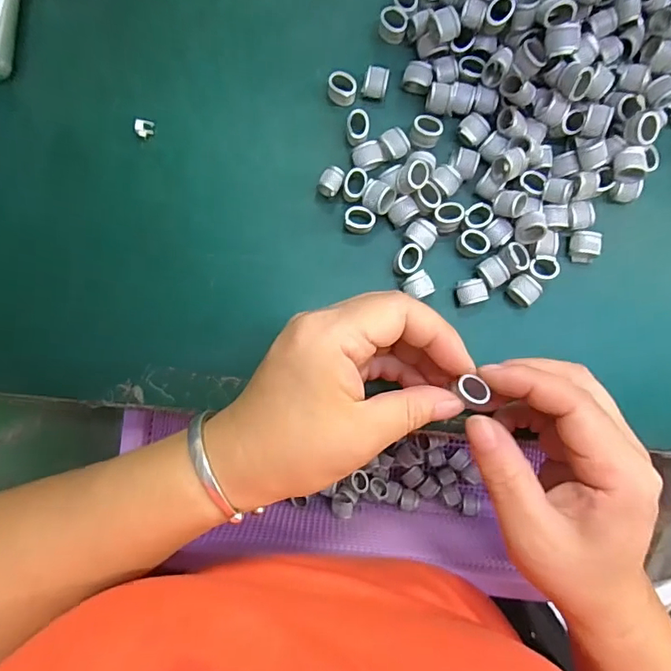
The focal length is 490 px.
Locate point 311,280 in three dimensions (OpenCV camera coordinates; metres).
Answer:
(-0.014, -0.031, 0.280)

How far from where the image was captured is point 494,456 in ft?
0.69

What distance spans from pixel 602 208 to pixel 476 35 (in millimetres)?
121

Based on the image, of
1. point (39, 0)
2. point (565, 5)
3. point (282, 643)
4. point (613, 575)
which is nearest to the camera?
point (282, 643)

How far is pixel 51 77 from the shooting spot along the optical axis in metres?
0.28

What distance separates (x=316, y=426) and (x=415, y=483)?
21.1 cm

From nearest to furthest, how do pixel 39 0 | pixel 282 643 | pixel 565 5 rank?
pixel 282 643, pixel 565 5, pixel 39 0

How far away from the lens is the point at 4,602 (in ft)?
0.64

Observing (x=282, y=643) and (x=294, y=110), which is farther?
(x=294, y=110)

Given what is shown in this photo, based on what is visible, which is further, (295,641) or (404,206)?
(404,206)

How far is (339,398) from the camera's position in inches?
7.64

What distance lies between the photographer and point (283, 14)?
0.28 metres

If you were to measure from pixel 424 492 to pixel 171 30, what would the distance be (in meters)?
0.35

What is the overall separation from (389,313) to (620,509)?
0.400 ft

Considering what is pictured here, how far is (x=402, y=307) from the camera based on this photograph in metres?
0.20

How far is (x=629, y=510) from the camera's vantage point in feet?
0.65

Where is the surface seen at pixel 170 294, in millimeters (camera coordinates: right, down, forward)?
(-93, -23, 275)

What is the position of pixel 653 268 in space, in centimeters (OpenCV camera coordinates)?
(18.4, -3.9, 28.4)

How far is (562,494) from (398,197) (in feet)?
0.55

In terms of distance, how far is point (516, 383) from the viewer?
216mm

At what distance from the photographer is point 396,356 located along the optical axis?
0.24 m

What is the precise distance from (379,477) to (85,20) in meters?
0.35

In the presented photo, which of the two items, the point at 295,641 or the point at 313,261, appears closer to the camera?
the point at 295,641
